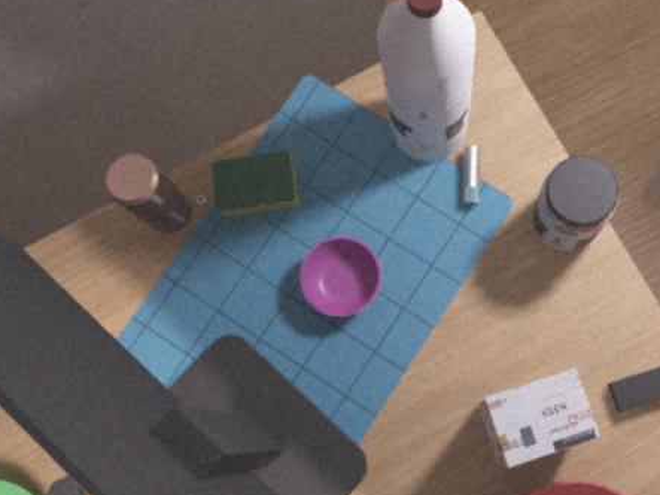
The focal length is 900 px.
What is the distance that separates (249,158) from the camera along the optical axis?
1.005 meters

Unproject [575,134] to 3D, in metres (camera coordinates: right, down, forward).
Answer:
(0.538, -0.248, 1.925)

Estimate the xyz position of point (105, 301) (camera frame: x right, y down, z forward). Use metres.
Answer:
(-0.247, 0.060, 1.029)

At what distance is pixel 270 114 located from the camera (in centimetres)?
185.3

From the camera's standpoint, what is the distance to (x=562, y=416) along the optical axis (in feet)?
2.590

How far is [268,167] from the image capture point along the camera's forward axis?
1.001 metres

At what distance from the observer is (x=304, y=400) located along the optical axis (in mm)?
966

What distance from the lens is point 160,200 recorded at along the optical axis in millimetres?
934

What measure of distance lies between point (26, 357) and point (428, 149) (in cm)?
50.0

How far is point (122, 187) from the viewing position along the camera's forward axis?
2.986 ft

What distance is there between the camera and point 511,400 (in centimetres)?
79.8

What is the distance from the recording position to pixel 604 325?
3.133ft

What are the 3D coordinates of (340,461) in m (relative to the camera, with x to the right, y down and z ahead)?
(0.011, 0.226, 0.948)
